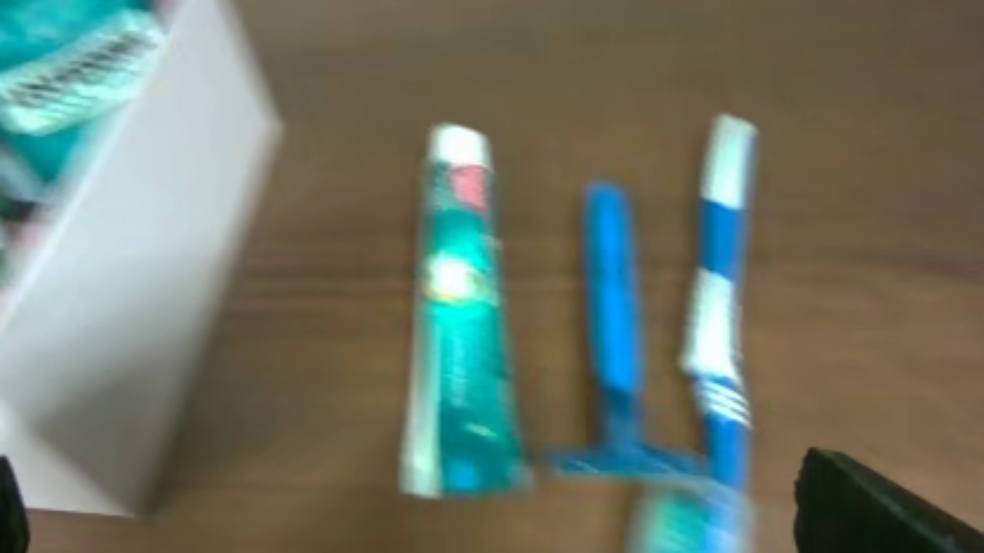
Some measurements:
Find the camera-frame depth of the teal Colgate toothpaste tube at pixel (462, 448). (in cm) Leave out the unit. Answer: 22.9
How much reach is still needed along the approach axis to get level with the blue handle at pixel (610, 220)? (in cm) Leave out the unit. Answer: 17.7
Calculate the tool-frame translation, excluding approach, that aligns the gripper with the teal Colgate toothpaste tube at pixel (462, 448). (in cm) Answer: right: 2.1, then down: 8.6
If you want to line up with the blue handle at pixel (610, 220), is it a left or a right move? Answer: right
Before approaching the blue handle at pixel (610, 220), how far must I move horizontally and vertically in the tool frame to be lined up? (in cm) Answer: right: 7.7, then down: 4.3
